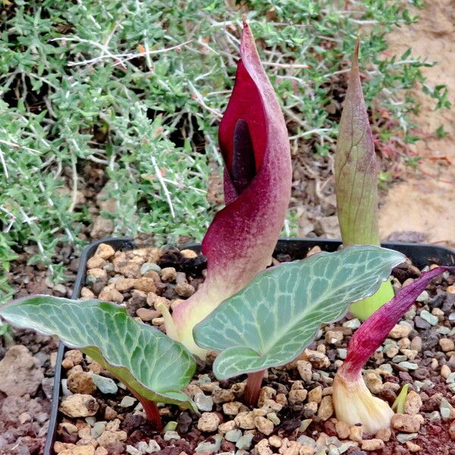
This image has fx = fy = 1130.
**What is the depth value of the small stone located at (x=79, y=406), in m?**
0.46 m

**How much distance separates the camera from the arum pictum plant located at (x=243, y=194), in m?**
0.45 m

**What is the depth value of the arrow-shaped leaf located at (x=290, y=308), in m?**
0.44 m

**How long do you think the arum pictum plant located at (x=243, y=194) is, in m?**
0.13 m

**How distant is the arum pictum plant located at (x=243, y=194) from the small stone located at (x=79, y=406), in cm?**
11 cm

